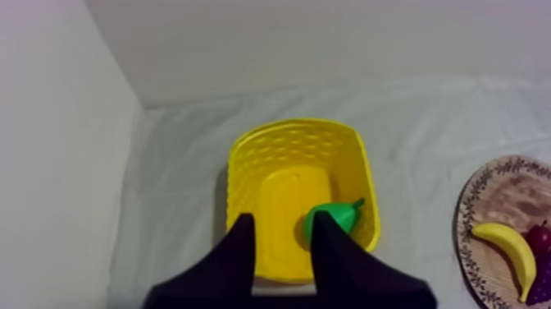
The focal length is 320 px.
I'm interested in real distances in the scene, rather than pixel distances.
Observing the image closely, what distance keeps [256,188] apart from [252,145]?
0.082 meters

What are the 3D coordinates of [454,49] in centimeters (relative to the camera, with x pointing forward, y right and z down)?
(58.2, 39.0, -23.3)

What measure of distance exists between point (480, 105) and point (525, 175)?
18.9cm

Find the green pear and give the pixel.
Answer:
[335,219]

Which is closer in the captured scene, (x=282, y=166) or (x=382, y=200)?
(x=382, y=200)

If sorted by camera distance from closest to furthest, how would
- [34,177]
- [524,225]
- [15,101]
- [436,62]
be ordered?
[15,101] → [34,177] → [524,225] → [436,62]

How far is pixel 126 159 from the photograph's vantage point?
622 mm

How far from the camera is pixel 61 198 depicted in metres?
0.409

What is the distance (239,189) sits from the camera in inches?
18.69

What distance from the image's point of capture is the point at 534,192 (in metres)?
0.451

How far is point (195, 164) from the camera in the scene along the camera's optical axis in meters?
0.601

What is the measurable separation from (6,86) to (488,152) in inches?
31.90

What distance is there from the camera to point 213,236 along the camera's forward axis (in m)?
0.513

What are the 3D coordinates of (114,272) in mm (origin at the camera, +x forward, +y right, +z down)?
(494, -291, 208)

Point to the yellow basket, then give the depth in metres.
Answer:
(287,148), 0.524 metres

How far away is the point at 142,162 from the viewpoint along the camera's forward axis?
622 mm

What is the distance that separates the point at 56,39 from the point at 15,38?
3.80 inches

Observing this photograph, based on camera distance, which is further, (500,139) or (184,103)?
(184,103)

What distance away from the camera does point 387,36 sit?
569 mm
